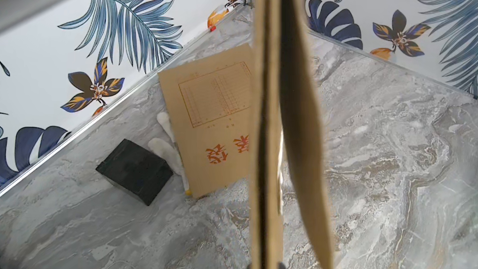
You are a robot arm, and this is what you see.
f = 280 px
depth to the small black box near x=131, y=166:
47.0 centimeters.
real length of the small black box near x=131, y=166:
10.8 centimeters.
